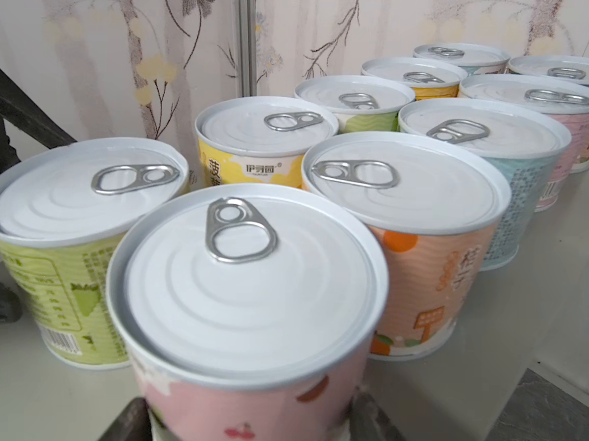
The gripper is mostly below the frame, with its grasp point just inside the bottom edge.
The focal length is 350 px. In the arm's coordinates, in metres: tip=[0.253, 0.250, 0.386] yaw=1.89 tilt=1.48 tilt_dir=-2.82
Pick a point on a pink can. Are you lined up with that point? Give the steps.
Pink can: pixel (248, 277)
Where the gripper would land if lowered vertically: (245, 417)
Error right in the image ≈ 0.002 m
Error up in the image ≈ 0.017 m
Image right, in the arm's axes = (cos(yaw), sin(yaw)) = (cos(1.89), sin(1.89)) = (-0.314, 0.949)
Image up, in the arm's axes = (-sin(yaw), cos(yaw)) = (-0.949, -0.314)
Move = error right · image right + error up · image up = 0.002 · (-0.314, 0.949) + 0.017 · (-0.949, -0.314) = (-0.017, -0.003) m
New position = tip + move = (0.253, 0.250) + (-0.017, -0.003) = (0.236, 0.247) m
Distance to move = √((-0.017)² + (-0.003)²) = 0.017 m
Lined up (within 0.02 m)? 0.017 < 0.02, so yes
